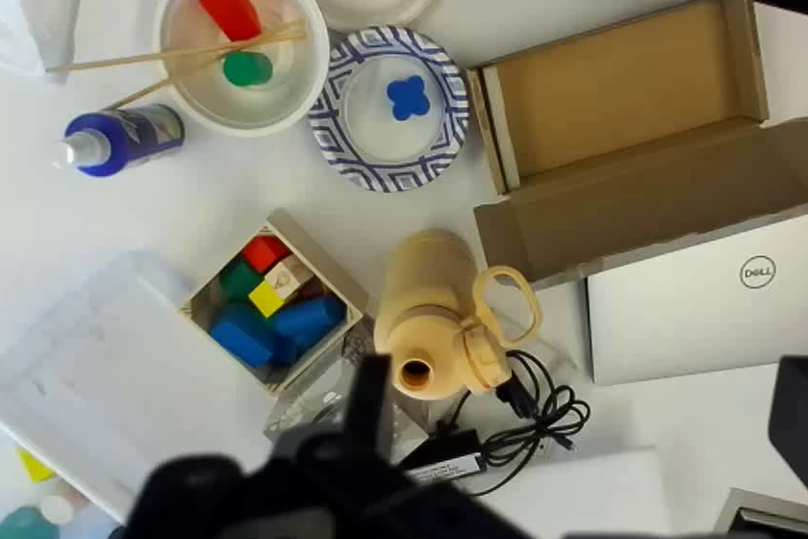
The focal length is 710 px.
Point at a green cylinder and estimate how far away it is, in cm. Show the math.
Location: (247, 68)
Opposite edges: (222, 69), (272, 69)
Size in the image = 272 - 222 = 50 px
Actual size ~ 4.5 cm
Depth = focal length * actual size / size in the image = 710 * 4.5 / 50 = 63.9 cm
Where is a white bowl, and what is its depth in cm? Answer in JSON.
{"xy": [299, 72], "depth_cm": 65.2}
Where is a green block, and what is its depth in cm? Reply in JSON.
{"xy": [239, 280], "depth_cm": 70.3}
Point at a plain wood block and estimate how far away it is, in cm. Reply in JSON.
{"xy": [289, 276], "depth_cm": 69.6}
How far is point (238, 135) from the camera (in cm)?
64.2
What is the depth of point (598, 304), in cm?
75.1
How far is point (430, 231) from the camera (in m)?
0.725
